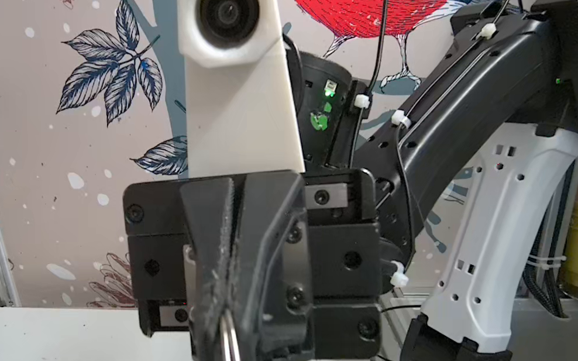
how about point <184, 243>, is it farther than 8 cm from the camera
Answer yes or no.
Yes.
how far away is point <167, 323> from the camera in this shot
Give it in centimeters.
It's roughly 16.5 cm from the lens.
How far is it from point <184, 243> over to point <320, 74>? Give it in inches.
Straight line: 4.8 in.
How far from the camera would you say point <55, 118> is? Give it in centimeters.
Maybe 64.4 cm.
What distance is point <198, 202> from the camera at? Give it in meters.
0.129 m from the camera.
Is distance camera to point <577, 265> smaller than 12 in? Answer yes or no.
No.
